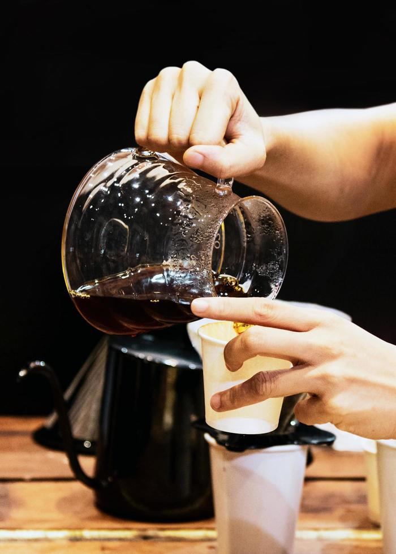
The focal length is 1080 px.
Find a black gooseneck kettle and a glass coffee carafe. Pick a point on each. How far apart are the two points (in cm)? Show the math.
Black gooseneck kettle: pixel (145, 429), depth: about 82.5 cm
Glass coffee carafe: pixel (163, 243), depth: about 61.2 cm
Gap in the image plane: about 13.7 cm
Depth gap = 82.5 - 61.2 = 21.3 cm
Straight-line distance = sqrt(gap in the image plane^2 + depth gap^2) = sqrt(13.7^2 + 21.3^2) = 25.3 cm
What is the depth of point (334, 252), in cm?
111.3
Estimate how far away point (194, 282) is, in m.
0.603
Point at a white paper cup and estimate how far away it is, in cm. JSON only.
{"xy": [229, 379], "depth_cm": 59.3}
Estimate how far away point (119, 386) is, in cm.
84.2
